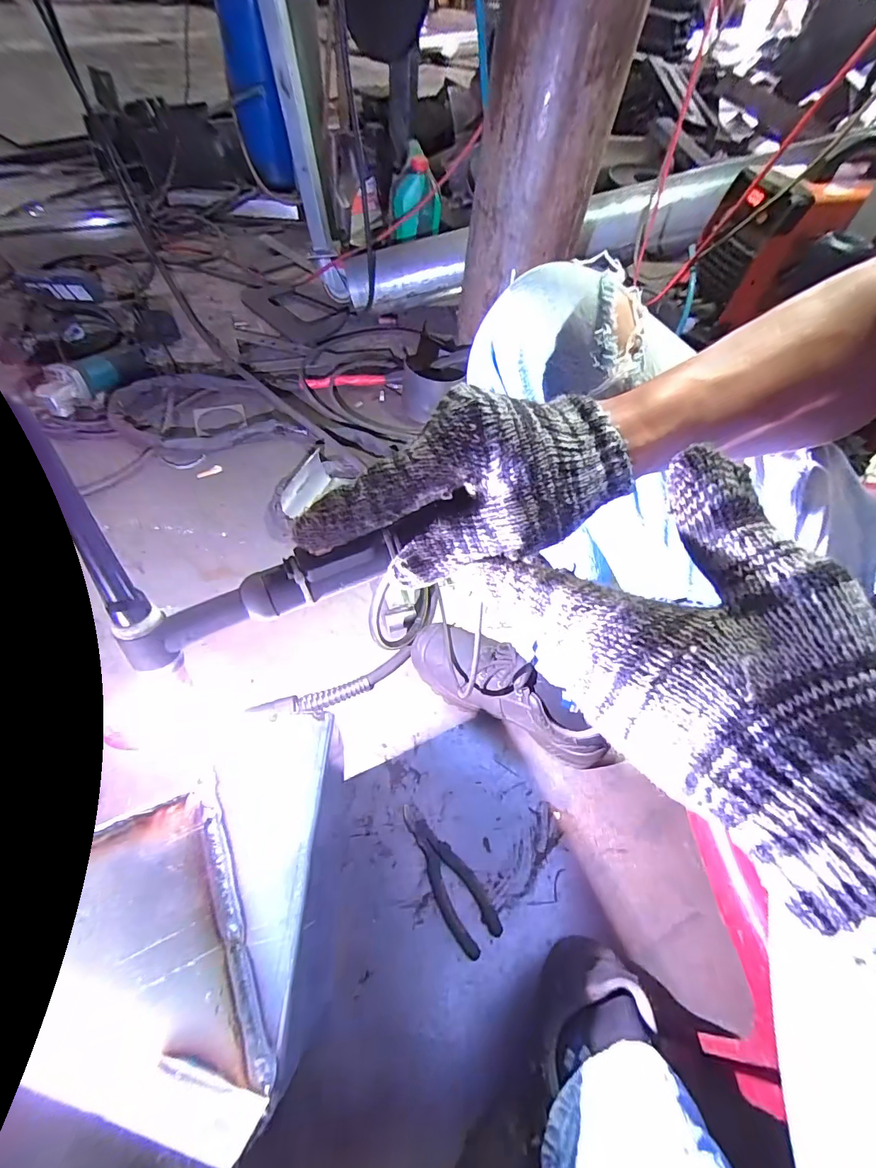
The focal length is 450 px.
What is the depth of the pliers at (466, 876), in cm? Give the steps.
Opposite edges: (404, 805), (479, 956)
True size across the view: about 19.9 cm
Size in the image = sqrt((479 - 404)^2 + (956 - 805)^2) = 169 px
Depth = focal length * true size / size in the image = 450 * 19.9 / 169 = 53.0 cm
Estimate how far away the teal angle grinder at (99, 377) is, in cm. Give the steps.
Opposite edges: (37, 403), (140, 347)
True size across the view: about 24.7 cm
Size in the image = sqrt((140 - 37)^2 + (403 - 347)^2) = 117 px
Depth = focal length * true size / size in the image = 450 * 24.7 / 117 = 95.0 cm
